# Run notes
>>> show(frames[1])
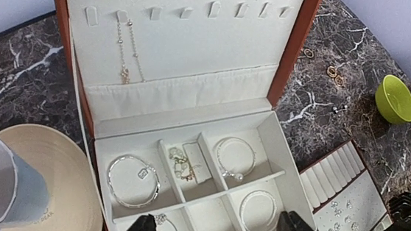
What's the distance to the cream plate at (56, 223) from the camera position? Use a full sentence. From where the picture was taken, the cream plate at (56, 223) is about 23.3 centimetres away.
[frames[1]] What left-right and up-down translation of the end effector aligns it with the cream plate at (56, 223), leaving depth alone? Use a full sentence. The planar move that aligns the end effector with the cream plate at (56, 223) is 18.9 centimetres to the left and 15.2 centimetres down.
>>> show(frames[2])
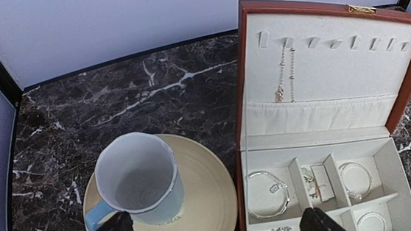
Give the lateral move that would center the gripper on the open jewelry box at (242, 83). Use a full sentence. The side-to-side move that centers the gripper on the open jewelry box at (242, 83) is 2.6 centimetres to the right.
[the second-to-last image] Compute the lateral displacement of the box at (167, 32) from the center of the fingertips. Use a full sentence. The left-right offset of the box at (167, 32) with respect to the end effector is 4.3 centimetres to the left.
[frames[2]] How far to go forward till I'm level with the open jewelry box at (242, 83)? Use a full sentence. Counting only the direction the gripper points, the open jewelry box at (242, 83) is ahead of the jaw tips by 16.7 centimetres.
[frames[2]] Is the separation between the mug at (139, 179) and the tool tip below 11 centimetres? No.
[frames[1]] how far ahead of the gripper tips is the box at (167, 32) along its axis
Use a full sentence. The fingertips would come level with the box at (167, 32) after a forward move of 15.5 centimetres.
